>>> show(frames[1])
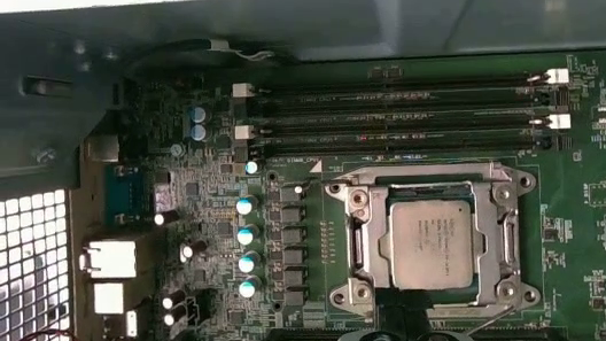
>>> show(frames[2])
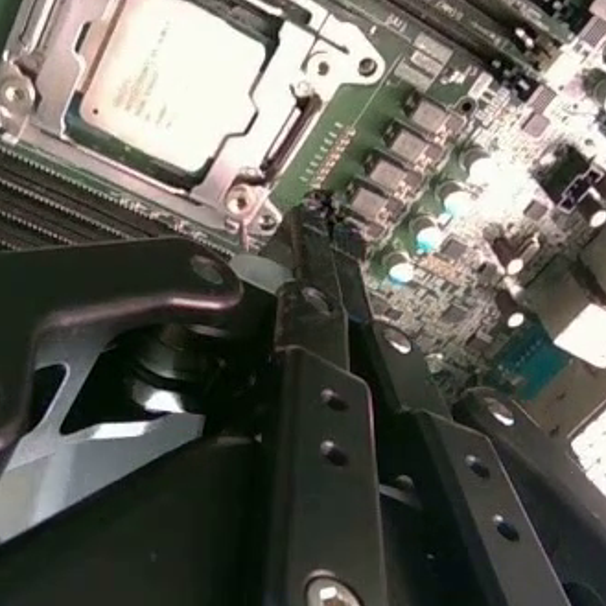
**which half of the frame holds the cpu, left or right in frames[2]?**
Left.

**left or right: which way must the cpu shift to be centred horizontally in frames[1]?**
Left.

